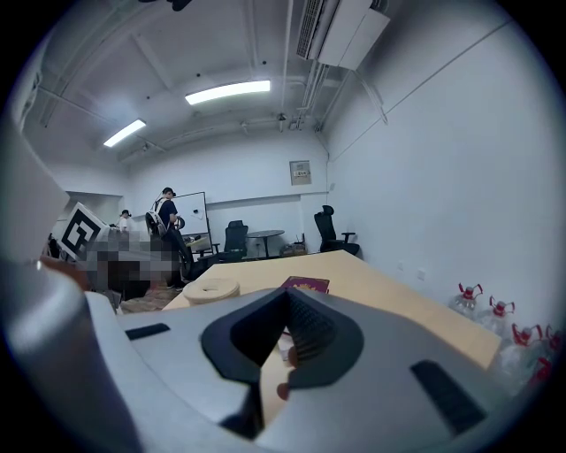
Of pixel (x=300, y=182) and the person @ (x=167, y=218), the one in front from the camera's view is the person @ (x=167, y=218).
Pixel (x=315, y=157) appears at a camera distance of 282 cm.
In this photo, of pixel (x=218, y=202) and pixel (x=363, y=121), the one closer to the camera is pixel (x=363, y=121).
